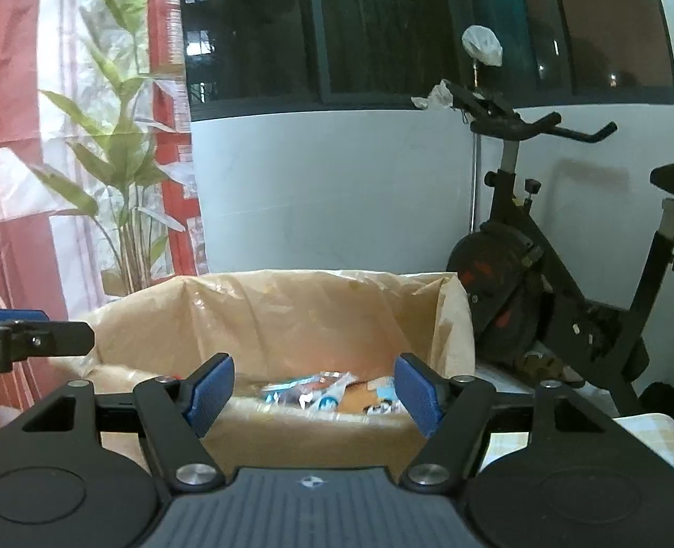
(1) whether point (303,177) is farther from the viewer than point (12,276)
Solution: Yes.
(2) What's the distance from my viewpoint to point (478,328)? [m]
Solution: 1.33 m, roughly.
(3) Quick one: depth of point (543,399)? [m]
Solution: That's 0.08 m.
